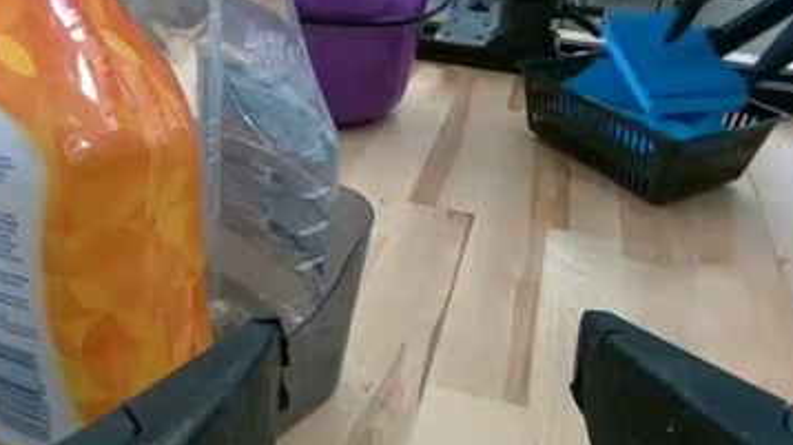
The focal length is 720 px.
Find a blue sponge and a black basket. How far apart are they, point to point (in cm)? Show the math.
Blue sponge: at (683, 80), depth ≈ 47.5 cm
Black basket: at (667, 169), depth ≈ 44.4 cm
Difference across the image ≈ 6.5 cm
Depth difference = 47.5 - 44.4 = 3.1 cm
Straight-line distance = √(difference across the image² + depth difference²) = √(6.5² + 3.1²) = 7.2 cm
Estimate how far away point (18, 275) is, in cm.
20.3
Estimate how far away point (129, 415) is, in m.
0.073
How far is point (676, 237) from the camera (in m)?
0.434
